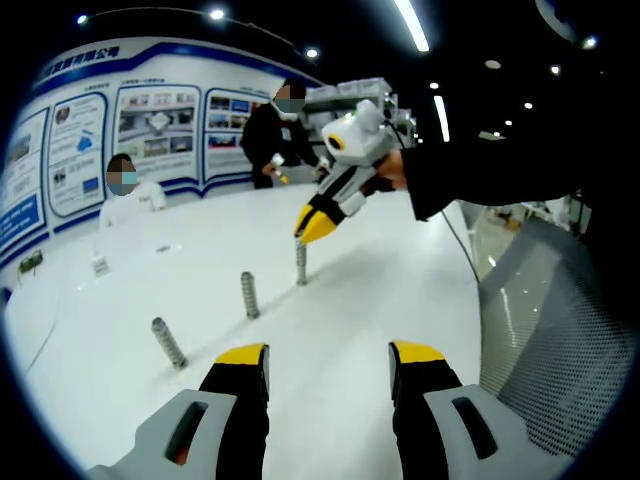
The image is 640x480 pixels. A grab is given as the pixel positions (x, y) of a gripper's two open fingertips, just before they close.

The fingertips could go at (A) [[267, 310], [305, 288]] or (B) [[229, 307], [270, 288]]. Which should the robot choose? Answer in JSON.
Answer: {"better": "B", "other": "misses"}

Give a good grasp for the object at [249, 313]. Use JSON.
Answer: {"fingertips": [[237, 304], [262, 289]]}

